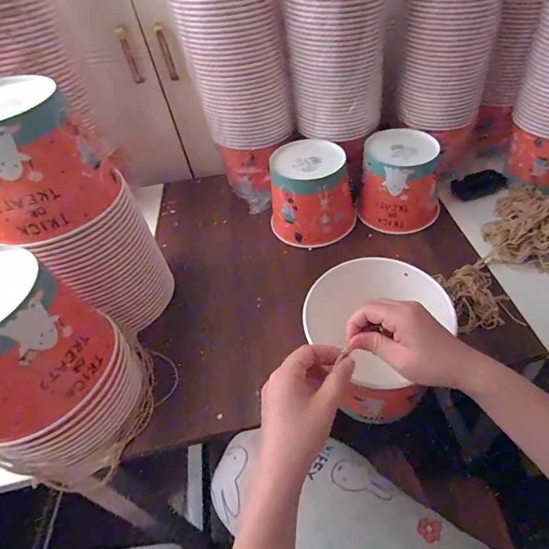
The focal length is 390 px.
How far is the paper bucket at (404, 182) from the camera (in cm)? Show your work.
Edge pixels: (398, 128), (398, 235)
Real span ~ 19.5 cm
Span in the image = 235 - 128 = 107 px
Distance = focal length * real span / span in the image = 390 * 19.5 / 107 = 71.1 cm
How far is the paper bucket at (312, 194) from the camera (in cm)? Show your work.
Edge pixels: (311, 139), (311, 249)
Real span ~ 19.7 cm
Span in the image = 249 - 139 = 110 px
Distance = focal length * real span / span in the image = 390 * 19.7 / 110 = 69.8 cm
